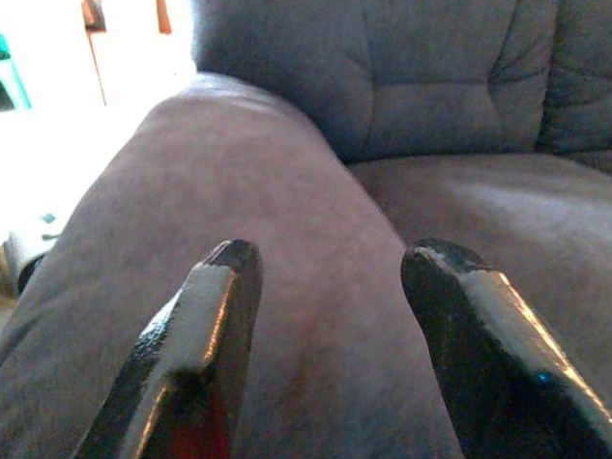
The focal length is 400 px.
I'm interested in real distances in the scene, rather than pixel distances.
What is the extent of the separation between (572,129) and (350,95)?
0.501 m

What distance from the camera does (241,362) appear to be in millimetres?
76

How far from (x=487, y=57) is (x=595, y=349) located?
0.541 metres

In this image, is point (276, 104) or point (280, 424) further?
point (276, 104)

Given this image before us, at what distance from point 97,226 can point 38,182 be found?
95.0 centimetres

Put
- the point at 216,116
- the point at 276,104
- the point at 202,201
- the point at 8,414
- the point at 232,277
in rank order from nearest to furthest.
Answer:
the point at 232,277 → the point at 8,414 → the point at 202,201 → the point at 216,116 → the point at 276,104

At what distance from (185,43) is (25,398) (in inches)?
23.72

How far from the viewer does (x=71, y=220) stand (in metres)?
0.237

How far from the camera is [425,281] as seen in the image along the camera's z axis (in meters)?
0.093

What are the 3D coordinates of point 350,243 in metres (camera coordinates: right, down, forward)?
(0.028, 0.009, 0.240)

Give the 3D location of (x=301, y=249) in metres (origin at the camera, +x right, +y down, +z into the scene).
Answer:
(-0.003, 0.011, 0.213)

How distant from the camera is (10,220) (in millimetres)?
858

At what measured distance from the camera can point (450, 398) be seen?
8.2cm

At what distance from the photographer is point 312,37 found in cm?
58.5

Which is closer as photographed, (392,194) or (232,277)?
(232,277)

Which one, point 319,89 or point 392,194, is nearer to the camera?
point 392,194

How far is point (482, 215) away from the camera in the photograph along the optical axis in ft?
1.559

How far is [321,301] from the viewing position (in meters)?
0.189

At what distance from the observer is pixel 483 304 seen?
0.066 m

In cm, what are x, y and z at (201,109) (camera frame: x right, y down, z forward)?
(-11.1, -12.8, 41.1)

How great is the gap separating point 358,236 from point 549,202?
0.383 meters

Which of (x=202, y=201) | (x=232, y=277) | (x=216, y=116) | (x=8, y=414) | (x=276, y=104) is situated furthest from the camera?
(x=276, y=104)

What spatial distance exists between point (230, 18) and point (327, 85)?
0.173 metres
